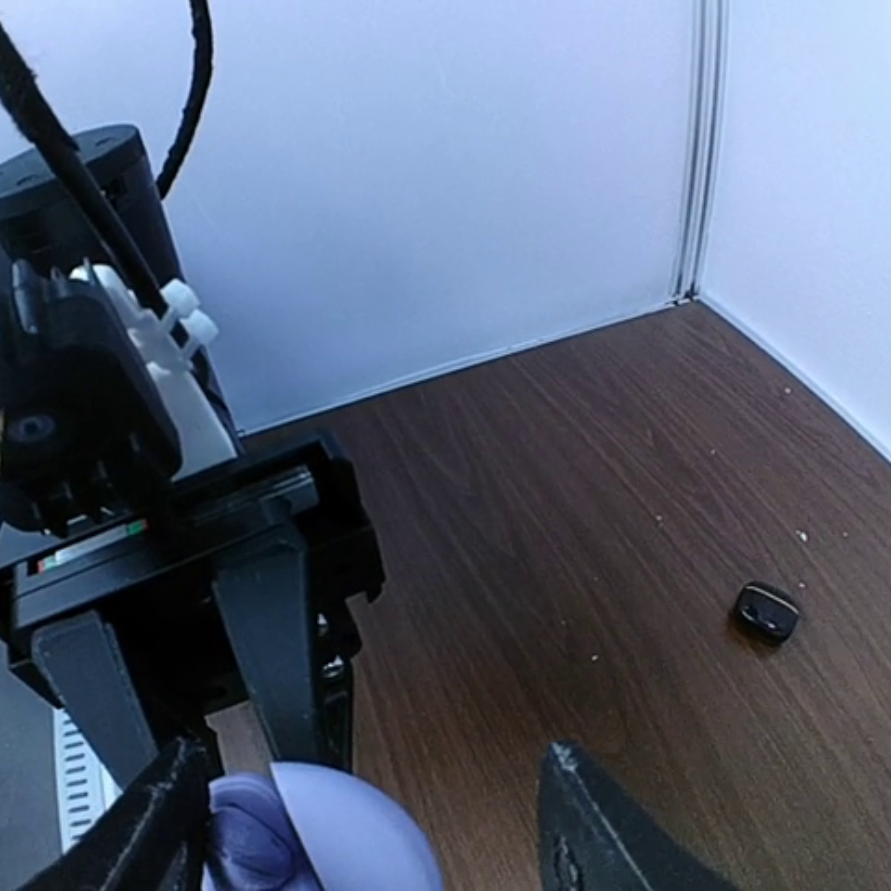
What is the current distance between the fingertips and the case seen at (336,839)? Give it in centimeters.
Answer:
1.4 cm
